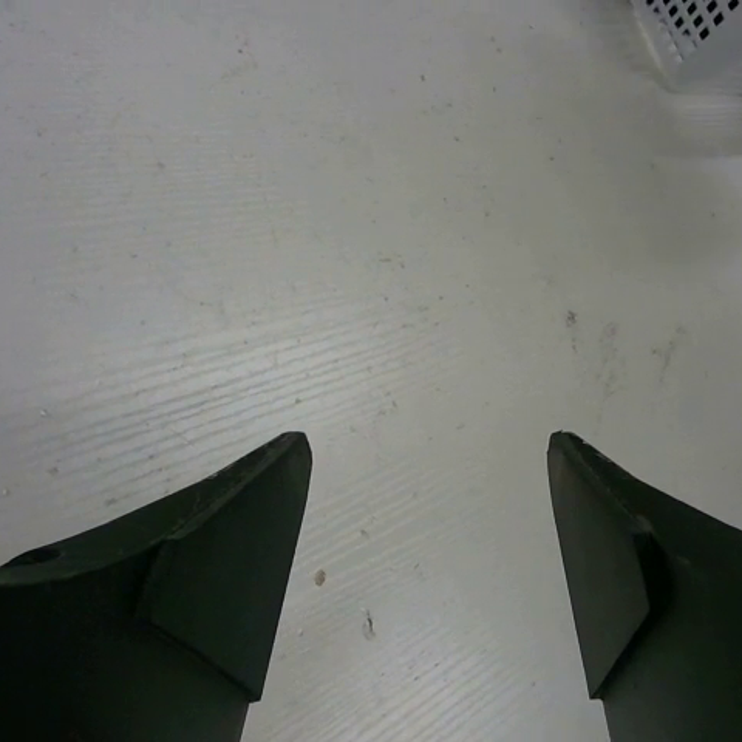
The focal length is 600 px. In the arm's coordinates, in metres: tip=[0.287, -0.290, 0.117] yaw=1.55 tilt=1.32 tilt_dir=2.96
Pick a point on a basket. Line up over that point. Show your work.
Basket: at (735, 47)
Going straight down, the gripper lands at: (290, 510)
Gap right in the picture ≈ 0.270 m
Gap up in the picture ≈ 0.346 m
Picture right, in the arm's axes = (cos(yaw), sin(yaw)) = (cos(1.55), sin(1.55)) = (0.021, 1.000)
Picture up, in the arm's axes = (-sin(yaw), cos(yaw)) = (-1.000, 0.021)
Move = gap right × picture right + gap up × picture up = 0.270 × (0.021, 1.000) + 0.346 × (-1.000, 0.021) = (-0.340, 0.277) m
Target = tip + move = (0.287, -0.290) + (-0.340, 0.277) = (-0.053, -0.013) m
Length of the move = √((-0.340)² + 0.277²) = 0.439 m
Lined up before the move (within 0.02 m)? 0.439 ≥ 0.02, so no
